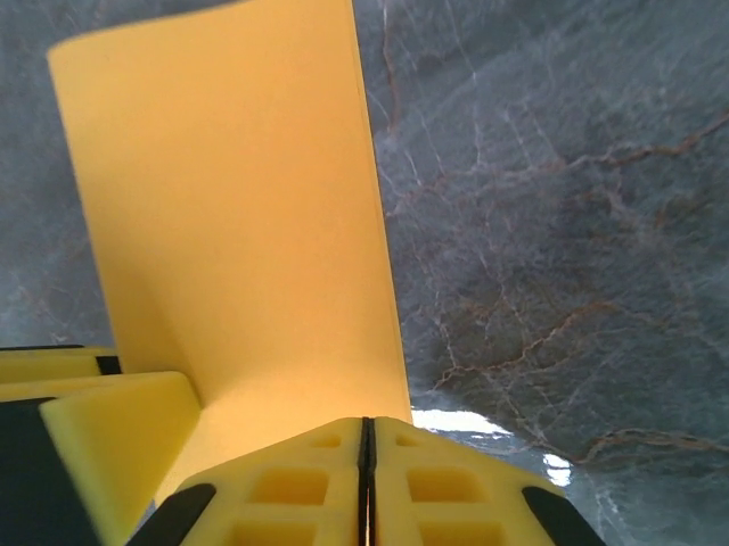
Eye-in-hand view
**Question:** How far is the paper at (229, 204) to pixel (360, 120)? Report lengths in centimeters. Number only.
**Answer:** 4.2

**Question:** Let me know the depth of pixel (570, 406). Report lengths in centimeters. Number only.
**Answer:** 9.0

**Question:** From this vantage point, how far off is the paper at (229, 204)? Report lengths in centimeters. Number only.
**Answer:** 11.8

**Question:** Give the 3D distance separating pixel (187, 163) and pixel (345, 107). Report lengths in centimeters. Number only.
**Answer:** 4.9

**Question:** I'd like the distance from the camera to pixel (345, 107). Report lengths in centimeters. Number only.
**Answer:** 10.2

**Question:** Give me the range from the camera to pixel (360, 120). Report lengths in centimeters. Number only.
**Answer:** 10.1

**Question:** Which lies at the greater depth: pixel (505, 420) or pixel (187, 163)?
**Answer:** pixel (187, 163)

